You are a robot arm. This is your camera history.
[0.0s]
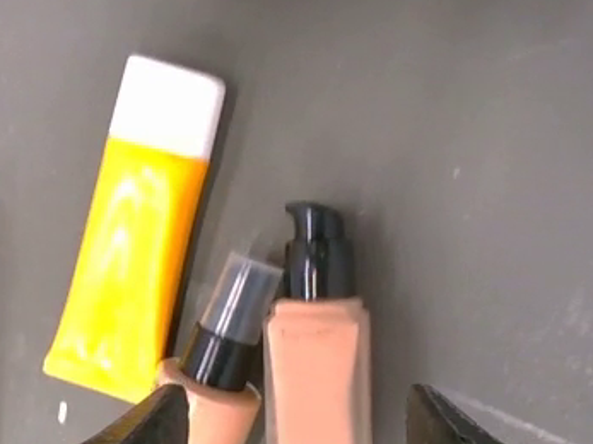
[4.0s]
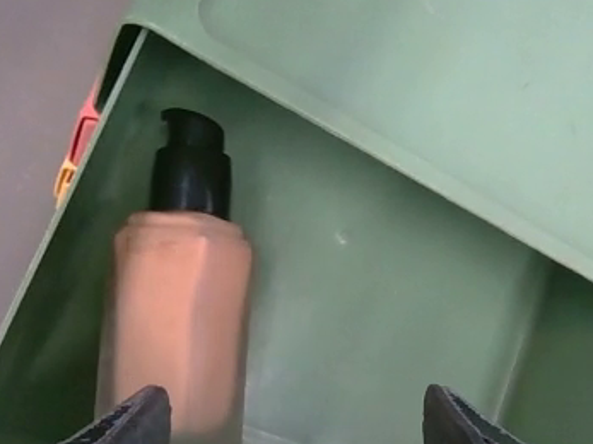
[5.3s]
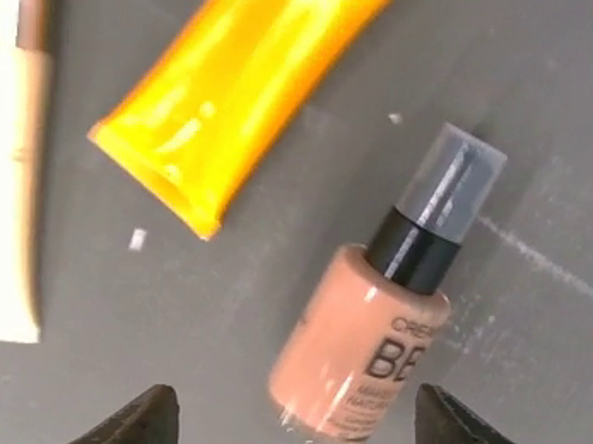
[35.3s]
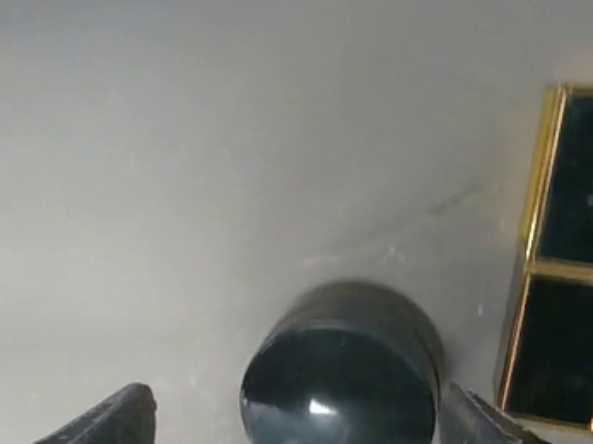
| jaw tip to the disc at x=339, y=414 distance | 0.4 inches |
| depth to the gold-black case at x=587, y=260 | 5.4 inches |
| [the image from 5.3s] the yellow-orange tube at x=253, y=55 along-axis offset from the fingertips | 3.4 inches |
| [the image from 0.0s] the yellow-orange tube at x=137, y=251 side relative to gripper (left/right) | left |
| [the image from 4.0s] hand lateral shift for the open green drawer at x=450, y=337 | right 2.3 inches |
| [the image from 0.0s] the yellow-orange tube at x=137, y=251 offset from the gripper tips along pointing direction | 3.2 inches |
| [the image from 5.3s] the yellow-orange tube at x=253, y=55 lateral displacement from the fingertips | left 0.5 inches |
